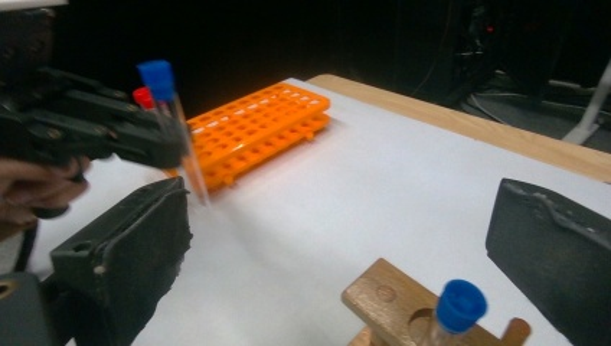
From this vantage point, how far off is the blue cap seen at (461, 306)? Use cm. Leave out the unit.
12.0
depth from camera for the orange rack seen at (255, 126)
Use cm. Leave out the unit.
41.8
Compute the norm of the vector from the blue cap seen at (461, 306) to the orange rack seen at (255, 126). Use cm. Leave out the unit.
34.3
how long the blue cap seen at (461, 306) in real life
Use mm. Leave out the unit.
21
